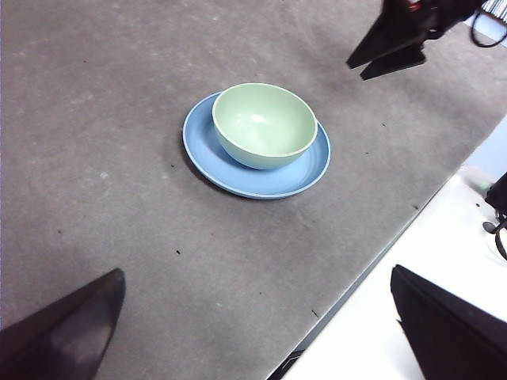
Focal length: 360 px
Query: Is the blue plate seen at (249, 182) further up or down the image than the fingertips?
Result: Up.
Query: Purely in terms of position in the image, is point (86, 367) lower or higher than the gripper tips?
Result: Lower.
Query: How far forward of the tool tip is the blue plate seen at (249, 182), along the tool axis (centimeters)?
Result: 32.1 centimetres.
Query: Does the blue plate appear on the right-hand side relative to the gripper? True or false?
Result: False.
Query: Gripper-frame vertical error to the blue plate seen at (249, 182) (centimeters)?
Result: 7.8 centimetres down.
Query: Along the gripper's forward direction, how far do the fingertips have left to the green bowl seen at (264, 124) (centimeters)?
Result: 41.3 centimetres.
